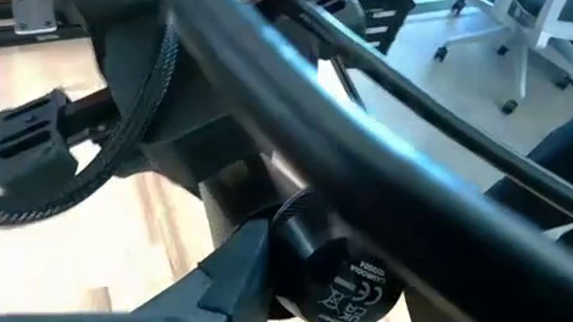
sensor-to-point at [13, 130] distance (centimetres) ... 15.2
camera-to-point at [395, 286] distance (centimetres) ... 9.2
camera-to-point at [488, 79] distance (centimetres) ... 162.3
